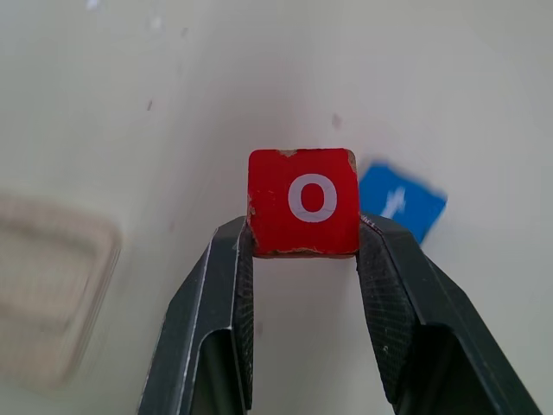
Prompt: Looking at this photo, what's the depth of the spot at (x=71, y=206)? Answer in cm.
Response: 14.3

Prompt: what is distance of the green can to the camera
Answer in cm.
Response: No green can in this image.

